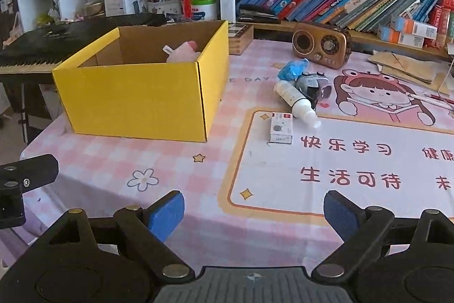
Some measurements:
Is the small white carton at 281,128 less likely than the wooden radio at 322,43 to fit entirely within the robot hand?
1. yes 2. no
2
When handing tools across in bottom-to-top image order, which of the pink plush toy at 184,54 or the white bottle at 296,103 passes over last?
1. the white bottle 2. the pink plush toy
2
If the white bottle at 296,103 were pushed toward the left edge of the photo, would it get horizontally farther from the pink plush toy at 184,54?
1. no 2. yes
1
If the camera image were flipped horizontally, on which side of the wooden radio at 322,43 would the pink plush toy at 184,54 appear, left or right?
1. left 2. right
2
